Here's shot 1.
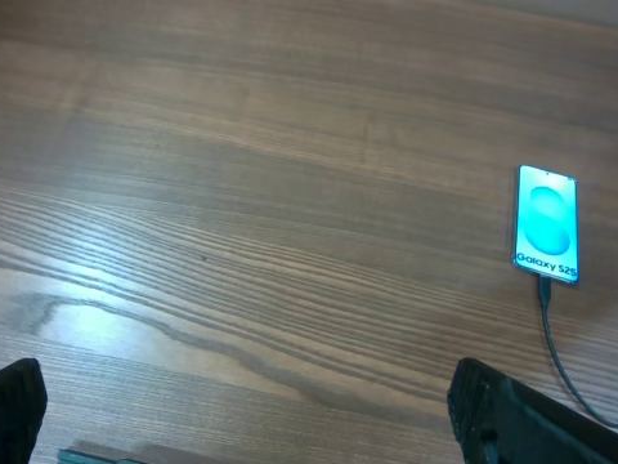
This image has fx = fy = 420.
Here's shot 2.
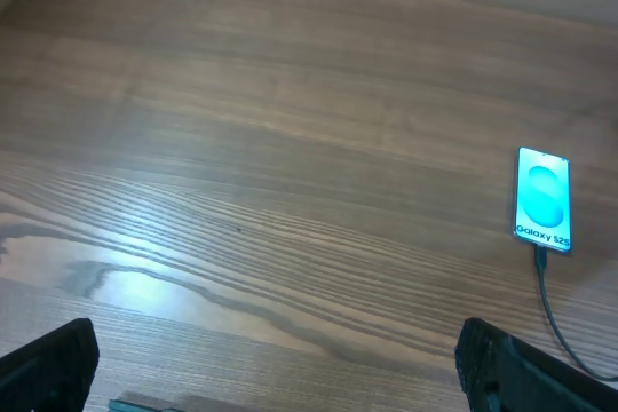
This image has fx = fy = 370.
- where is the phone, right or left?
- right
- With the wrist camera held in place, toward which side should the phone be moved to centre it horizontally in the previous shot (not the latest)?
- left
